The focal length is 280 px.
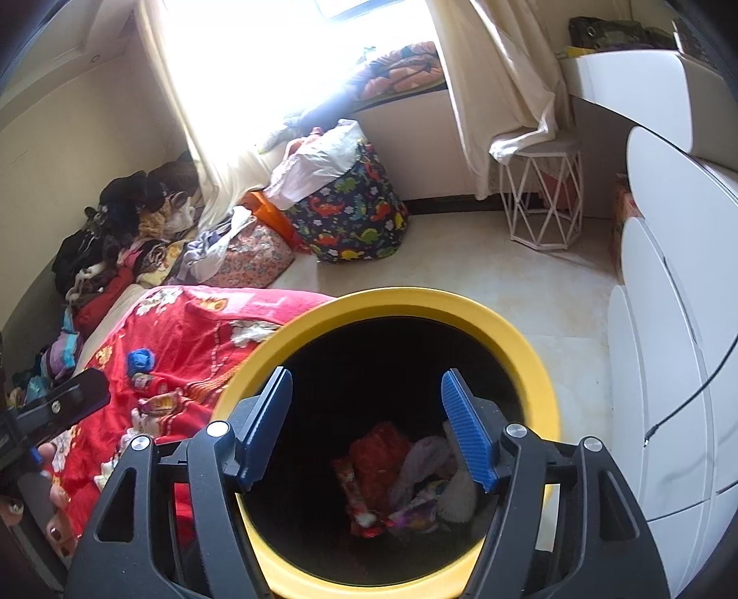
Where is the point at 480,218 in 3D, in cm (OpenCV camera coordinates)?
(55.2, -40.9, 126.2)

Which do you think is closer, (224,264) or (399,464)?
(399,464)

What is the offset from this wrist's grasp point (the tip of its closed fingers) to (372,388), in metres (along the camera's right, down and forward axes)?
(0.005, 0.060, 0.179)

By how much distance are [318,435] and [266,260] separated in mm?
1343

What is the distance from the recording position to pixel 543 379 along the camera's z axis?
154 mm

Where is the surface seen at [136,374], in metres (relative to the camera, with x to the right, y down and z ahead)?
(-0.367, 0.115, 0.328)

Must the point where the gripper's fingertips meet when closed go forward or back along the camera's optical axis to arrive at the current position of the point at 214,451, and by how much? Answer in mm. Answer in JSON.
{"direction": "back", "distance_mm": 67}

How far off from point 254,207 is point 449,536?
1.731 meters

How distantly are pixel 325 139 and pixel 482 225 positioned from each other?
0.806 meters

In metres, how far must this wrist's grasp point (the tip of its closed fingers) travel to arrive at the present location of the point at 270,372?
0.165

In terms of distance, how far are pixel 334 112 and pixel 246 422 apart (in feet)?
4.769

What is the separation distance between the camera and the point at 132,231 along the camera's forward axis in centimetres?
127.5

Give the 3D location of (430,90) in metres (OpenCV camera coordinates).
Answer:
(0.276, -0.935, 0.968)

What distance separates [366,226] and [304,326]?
98.3 cm

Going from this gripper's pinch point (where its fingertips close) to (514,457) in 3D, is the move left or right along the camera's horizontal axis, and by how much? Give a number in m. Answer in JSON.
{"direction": "right", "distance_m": 0.041}

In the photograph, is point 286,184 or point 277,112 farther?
point 277,112

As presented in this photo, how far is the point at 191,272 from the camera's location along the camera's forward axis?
1355 mm

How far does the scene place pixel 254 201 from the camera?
1.526m

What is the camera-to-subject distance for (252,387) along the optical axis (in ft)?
0.802

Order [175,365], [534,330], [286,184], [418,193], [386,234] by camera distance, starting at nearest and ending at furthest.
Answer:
1. [175,365]
2. [534,330]
3. [286,184]
4. [386,234]
5. [418,193]

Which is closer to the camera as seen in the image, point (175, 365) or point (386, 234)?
point (175, 365)

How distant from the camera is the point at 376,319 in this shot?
273 mm

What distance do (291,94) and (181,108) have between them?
0.730 meters

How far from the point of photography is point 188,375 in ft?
1.102

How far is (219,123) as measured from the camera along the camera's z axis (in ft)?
4.433

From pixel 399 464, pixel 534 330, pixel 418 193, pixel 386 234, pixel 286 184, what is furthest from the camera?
pixel 418 193

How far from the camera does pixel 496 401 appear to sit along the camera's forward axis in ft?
0.658
